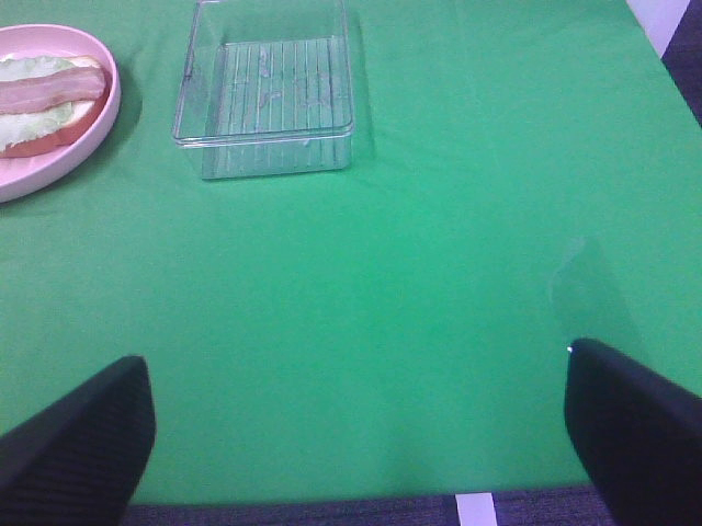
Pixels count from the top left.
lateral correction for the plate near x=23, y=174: 23.3 centimeters to the left
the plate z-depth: 40.5 centimeters
